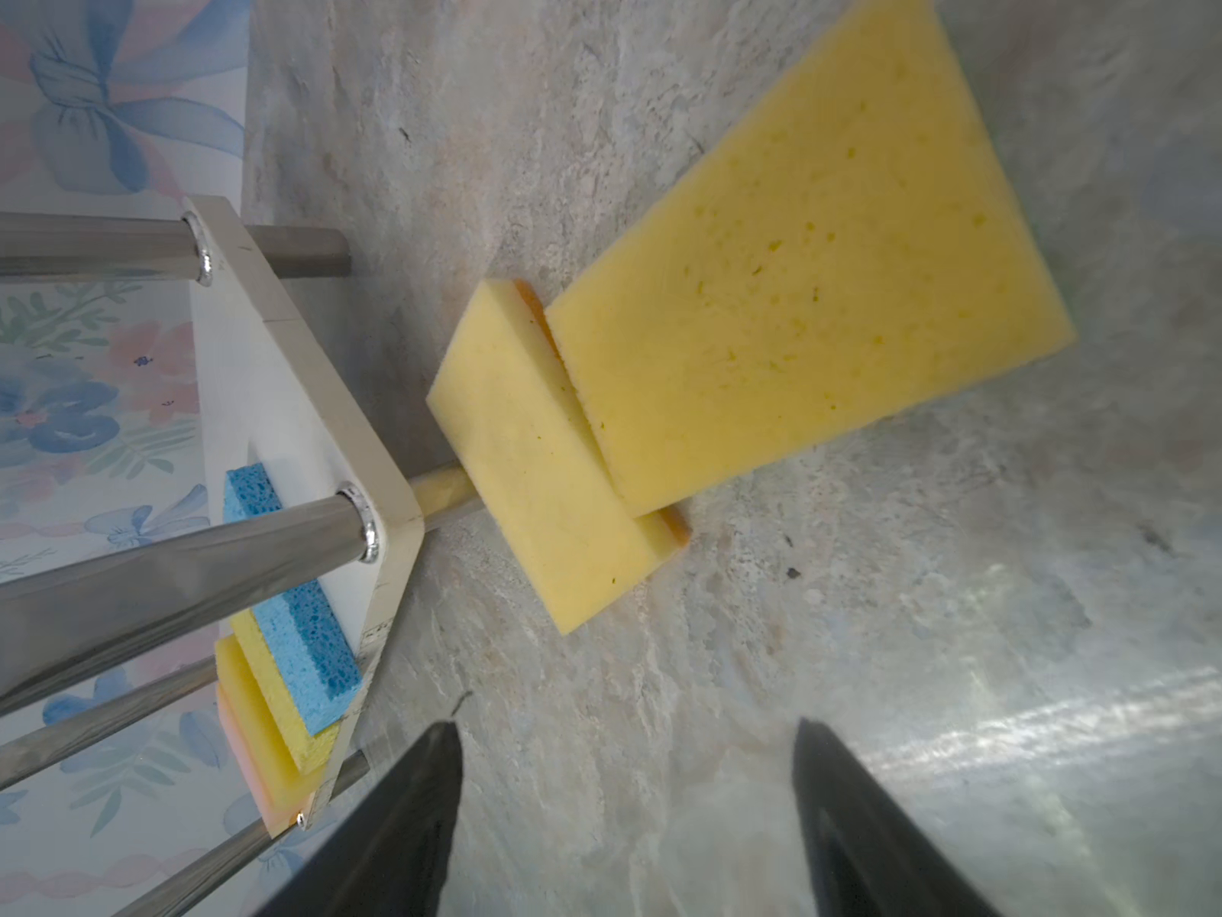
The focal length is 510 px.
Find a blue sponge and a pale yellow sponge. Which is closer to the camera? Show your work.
Blue sponge: at (305, 644), depth ≈ 23.7 cm
Pale yellow sponge: at (830, 281), depth ≈ 11.1 cm
Comparison: 11.1 < 23.7
Closer to the camera: pale yellow sponge
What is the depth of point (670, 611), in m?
0.20
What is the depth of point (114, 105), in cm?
31.6
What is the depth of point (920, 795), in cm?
14.8
